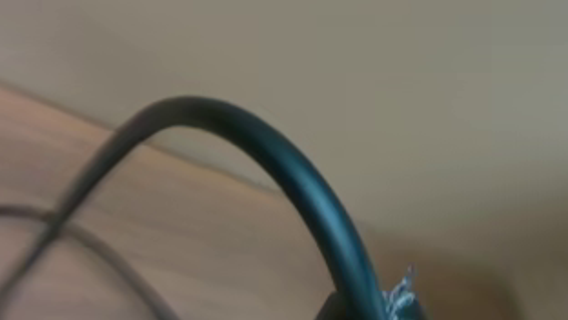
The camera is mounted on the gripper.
Depth to the point at [86, 70], please. Tell me briefly.

The point at [86, 70] appears at a camera distance of 58.6 cm.

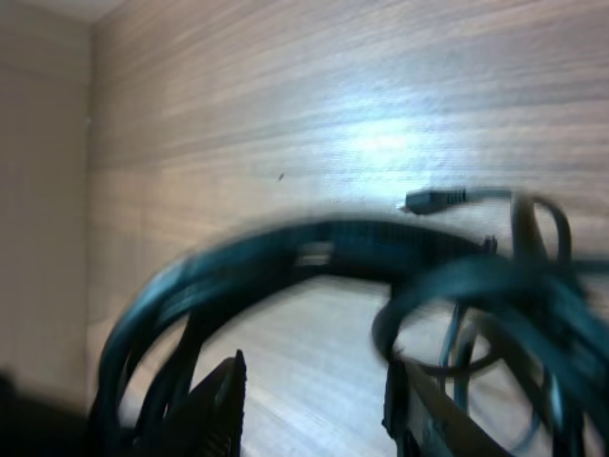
Depth to the point at [13, 274], please. Tell me briefly.

The point at [13, 274] appears at a camera distance of 77.1 cm.

